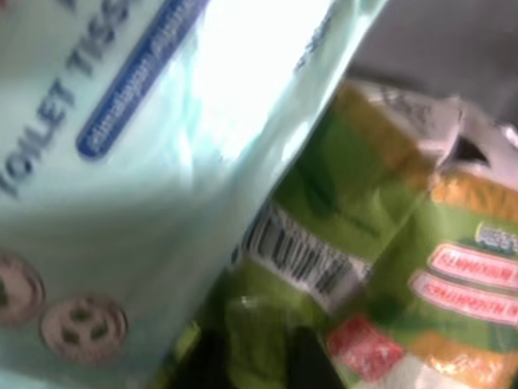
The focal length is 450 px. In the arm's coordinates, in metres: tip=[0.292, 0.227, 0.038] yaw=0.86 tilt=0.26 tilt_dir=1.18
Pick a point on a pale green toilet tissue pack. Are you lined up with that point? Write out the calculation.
Pale green toilet tissue pack: at (53, 151)
Going straight down, the gripper lands at: (243, 352)
Error right in the image ≈ -0.032 m
Error up in the image ≈ 0.045 m
Image right, in the arm's axes = (cos(yaw), sin(yaw)) = (cos(0.86), sin(0.86)) = (0.652, 0.758)
Image up, in the arm's axes = (-sin(yaw), cos(yaw)) = (-0.758, 0.652)
Move = error right × image right + error up × image up = -0.032 × (0.652, 0.758) + 0.045 × (-0.758, 0.652) = (-0.055, 0.005) m
New position = tip + move = (0.292, 0.227) + (-0.055, 0.005) = (0.237, 0.232) m
Distance to move = √((-0.055)² + 0.005²) = 0.055 m
Lined up (within 0.02 m)? 0.055 ≥ 0.02, so no
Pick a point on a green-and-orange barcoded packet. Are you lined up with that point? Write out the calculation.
Green-and-orange barcoded packet: at (428, 288)
Going straight down, the gripper lands at: (243, 352)
Error right in the image ≈ 0.027 m
Error up in the image ≈ 0.023 m
Image right, in the arm's axes = (cos(yaw), sin(yaw)) = (cos(0.86), sin(0.86)) = (0.652, 0.758)
Image up, in the arm's axes = (-sin(yaw), cos(yaw)) = (-0.758, 0.652)
Move = error right × image right + error up × image up = 0.027 × (0.652, 0.758) + 0.023 × (-0.758, 0.652) = (0.000, 0.035) m
New position = tip + move = (0.292, 0.227) + (0.000, 0.035) = (0.292, 0.262) m
Distance to move = √(0.000² + 0.035²) = 0.035 m
Lined up (within 0.02 m)? 0.035 ≥ 0.02, so no
